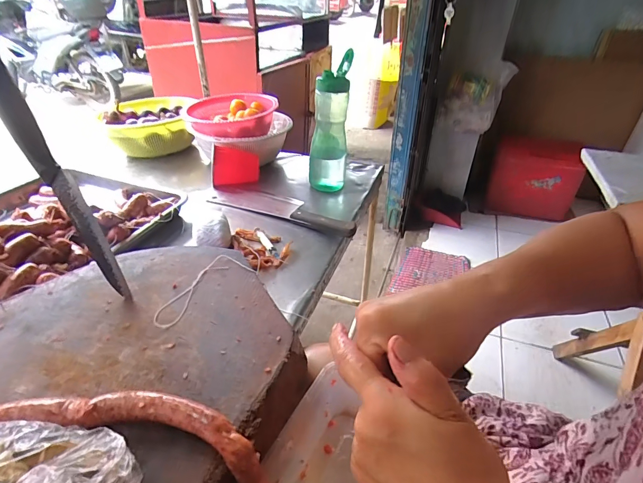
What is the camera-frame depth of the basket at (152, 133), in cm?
104.1
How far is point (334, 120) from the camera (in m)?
0.795
